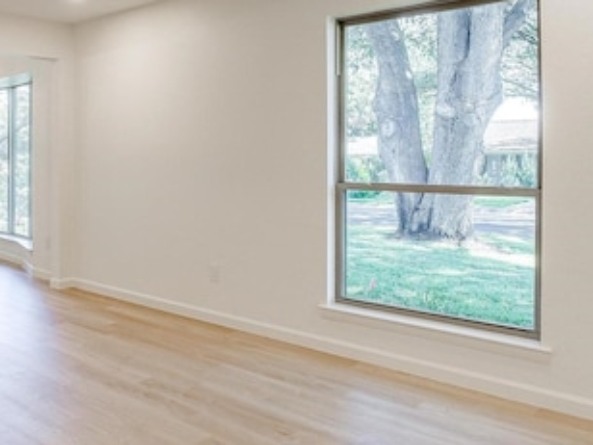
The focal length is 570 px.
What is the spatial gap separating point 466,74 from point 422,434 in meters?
1.94

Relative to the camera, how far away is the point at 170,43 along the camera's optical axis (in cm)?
442

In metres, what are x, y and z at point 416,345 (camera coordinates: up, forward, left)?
(-0.69, 3.62, -0.65)

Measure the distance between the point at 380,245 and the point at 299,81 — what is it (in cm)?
118

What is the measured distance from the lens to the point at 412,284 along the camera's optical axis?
377 centimetres

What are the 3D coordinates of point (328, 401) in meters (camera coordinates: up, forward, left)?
(-0.91, 3.15, -0.13)

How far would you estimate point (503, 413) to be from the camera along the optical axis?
126 inches

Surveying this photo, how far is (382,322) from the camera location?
3.70 metres

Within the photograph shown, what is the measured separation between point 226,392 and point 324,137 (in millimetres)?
1671

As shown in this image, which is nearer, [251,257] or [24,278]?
[251,257]

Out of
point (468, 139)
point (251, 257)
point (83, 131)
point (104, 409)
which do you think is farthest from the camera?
point (83, 131)

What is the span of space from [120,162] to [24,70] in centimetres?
209

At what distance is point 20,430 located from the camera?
2553 millimetres

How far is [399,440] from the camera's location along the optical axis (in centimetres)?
281

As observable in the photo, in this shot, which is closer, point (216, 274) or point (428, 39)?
point (428, 39)

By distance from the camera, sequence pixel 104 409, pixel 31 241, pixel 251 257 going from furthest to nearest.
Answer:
pixel 31 241, pixel 251 257, pixel 104 409

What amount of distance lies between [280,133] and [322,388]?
64.5 inches

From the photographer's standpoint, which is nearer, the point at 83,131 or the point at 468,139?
the point at 468,139

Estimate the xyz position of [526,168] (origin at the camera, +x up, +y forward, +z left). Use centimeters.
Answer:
(30, 333, -117)

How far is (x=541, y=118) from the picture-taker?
125 inches

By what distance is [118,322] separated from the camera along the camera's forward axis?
14.1 ft

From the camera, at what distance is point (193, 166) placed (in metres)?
4.40

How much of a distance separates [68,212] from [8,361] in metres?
2.14
